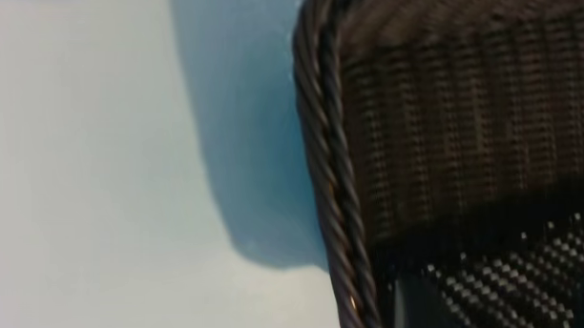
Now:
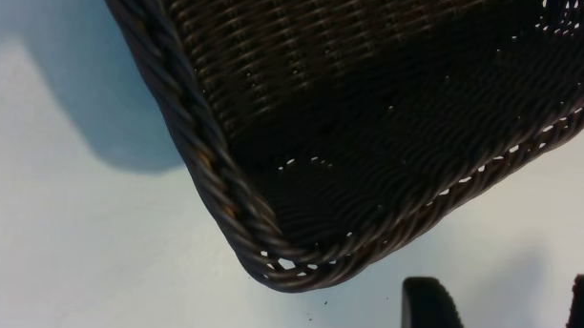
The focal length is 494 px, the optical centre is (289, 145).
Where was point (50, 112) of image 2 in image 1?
[213, 242]
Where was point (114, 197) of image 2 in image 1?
[243, 317]
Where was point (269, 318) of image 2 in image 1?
out of view
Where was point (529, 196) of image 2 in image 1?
out of view
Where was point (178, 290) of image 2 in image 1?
out of view
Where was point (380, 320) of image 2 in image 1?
out of view
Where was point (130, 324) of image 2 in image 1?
out of view
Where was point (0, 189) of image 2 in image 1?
[160, 299]
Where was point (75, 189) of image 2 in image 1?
[216, 306]
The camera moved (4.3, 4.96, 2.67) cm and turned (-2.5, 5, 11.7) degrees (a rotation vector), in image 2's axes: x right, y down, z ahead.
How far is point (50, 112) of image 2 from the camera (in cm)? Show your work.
Match in image 1: (213, 242)
Lens distortion: small
Corrected for the turn = (213, 242) rotated by (2.5, -5, -11.7) degrees = (189, 239)
Parallax in x = 189 - 50 = 139 px
Pixels from centre = 189 - 289 = -100 px
Depth = (focal length · move right - pixels from centre · move ahead) / parallax = (494 · 4.3 - (-100) · 2.67) / 139 = (2124.2 - (-267)) / 139 = 2391.2 / 139 = 17.2 cm
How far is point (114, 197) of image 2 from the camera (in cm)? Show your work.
Match in image 1: (243, 317)
Lens distortion: small
Corrected for the turn = (243, 317) rotated by (2.5, -5, -11.7) degrees = (234, 305)
Parallax in x = 234 - 114 = 120 px
Pixels from centre = 234 - 289 = -55 px
Depth = (focal length · move right - pixels from centre · move ahead) / parallax = (494 · 4.3 - (-55) · 2.67) / 120 = (2124.2 - (-146.85)) / 120 = 2271.05 / 120 = 18.9 cm
